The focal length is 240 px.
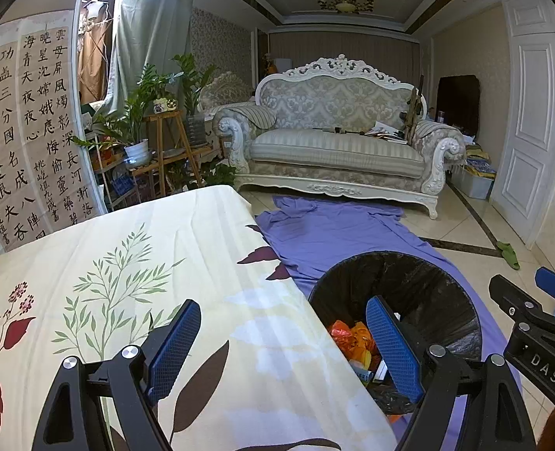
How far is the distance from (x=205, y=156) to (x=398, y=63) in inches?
171.64

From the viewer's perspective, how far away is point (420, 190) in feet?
4.89

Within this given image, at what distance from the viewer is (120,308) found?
21.1cm

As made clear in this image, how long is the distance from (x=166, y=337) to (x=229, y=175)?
1.65 metres

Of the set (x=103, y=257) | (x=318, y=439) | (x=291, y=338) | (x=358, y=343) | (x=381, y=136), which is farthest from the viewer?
(x=381, y=136)

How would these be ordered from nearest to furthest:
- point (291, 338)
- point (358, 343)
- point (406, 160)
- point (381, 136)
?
1. point (291, 338)
2. point (358, 343)
3. point (406, 160)
4. point (381, 136)

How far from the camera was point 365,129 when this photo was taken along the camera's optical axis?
6.234ft

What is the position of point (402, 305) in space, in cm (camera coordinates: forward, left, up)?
(38.8, -23.6, -14.9)

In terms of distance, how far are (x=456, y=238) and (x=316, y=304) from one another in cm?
155.1

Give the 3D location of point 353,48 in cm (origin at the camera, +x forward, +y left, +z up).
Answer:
(385.4, -156.5, 379.7)

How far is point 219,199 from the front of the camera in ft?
1.38

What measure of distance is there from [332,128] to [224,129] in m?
0.90

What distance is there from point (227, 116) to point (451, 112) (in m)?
3.21

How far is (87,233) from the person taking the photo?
0.35 meters

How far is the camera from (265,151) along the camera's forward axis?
1651 millimetres

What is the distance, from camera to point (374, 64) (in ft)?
12.65

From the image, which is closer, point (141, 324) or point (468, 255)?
point (141, 324)

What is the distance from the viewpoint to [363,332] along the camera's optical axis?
36.9cm

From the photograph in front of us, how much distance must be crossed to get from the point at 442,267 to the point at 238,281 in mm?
1282

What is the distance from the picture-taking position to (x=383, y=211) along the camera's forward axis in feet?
5.20

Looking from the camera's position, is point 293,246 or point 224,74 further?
point 224,74

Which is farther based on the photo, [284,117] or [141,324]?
[284,117]

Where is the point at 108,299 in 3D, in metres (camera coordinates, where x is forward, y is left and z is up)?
(0.220, 0.201, -0.084)
